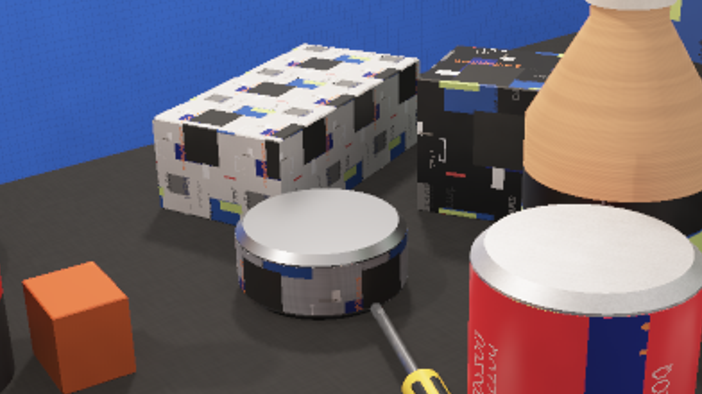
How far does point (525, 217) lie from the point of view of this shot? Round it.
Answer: 14 inches
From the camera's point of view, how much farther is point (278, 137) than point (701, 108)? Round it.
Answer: 8 inches
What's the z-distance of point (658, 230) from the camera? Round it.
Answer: 13 inches
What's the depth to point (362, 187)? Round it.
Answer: 27 inches
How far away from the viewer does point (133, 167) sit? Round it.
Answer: 28 inches
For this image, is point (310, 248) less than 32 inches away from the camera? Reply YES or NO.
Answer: YES
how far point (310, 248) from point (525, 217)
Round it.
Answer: 8 inches
